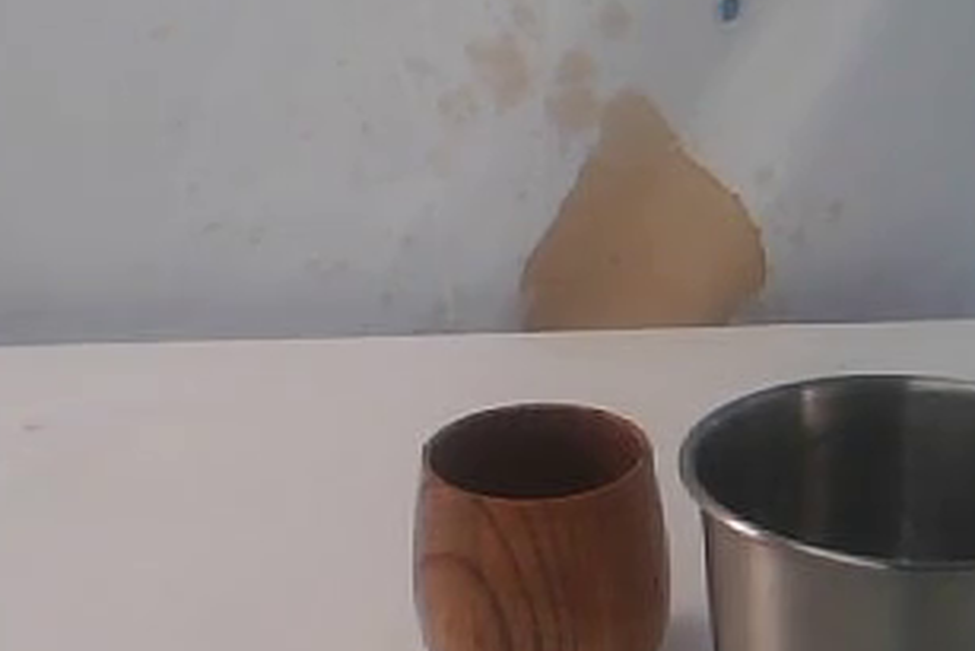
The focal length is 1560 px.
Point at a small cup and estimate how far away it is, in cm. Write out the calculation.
Pixel: (541, 570)
Opposite edges: (414, 562), (665, 562)
Apparent size = 665 - 414 = 251 px
True size ≈ 7.0 cm
Depth = focal length · true size / apparent size = 1560 · 7.0 / 251 = 43.5 cm
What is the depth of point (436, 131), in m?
0.713
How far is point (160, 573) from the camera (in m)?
0.554
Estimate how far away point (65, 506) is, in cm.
60.9
